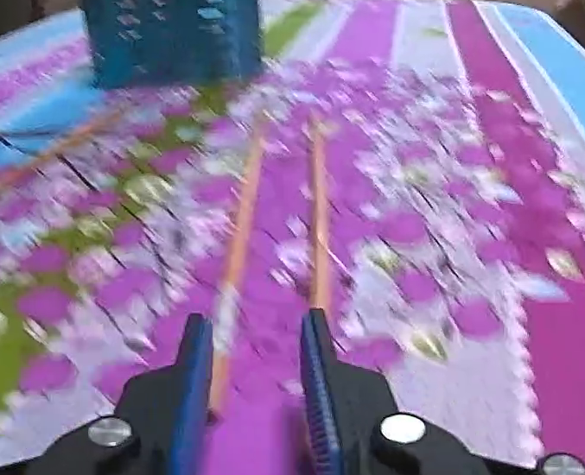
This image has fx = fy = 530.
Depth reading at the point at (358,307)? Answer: 18.0cm
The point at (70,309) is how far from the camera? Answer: 18.2cm
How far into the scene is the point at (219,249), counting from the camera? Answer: 21.1cm
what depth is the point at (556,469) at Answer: 6.9cm
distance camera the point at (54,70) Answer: 47.0cm
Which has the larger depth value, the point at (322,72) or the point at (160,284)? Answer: the point at (322,72)
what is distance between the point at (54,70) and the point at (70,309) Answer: 37.8cm
